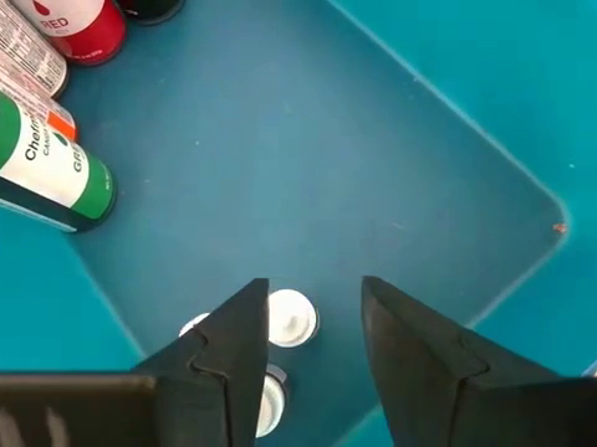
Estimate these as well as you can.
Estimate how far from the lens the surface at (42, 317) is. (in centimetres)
Around 12.7 cm.
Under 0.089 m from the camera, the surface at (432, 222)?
No.
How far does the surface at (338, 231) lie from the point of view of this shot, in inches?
Around 6.5 in.
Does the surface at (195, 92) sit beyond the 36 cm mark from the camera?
No.
